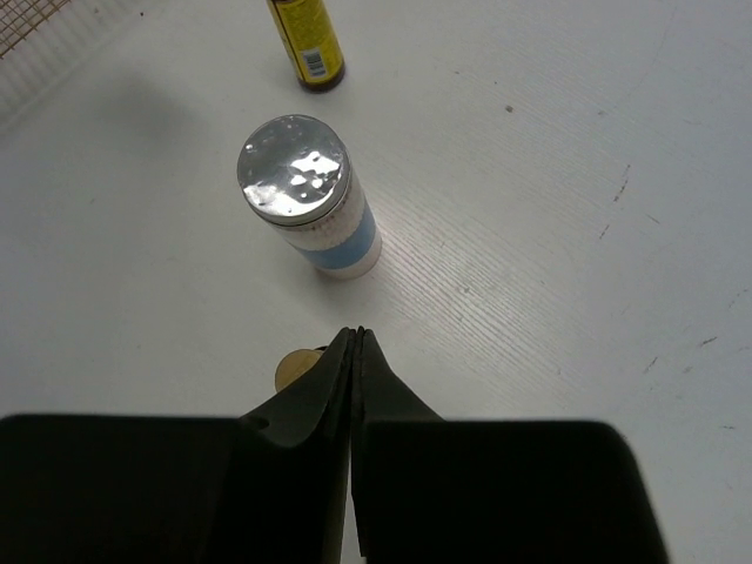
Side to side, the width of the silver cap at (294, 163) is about 5.6 centimeters.
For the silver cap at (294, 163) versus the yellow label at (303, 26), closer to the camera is the silver cap.
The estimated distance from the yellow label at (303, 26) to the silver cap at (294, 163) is 16.5 centimeters.
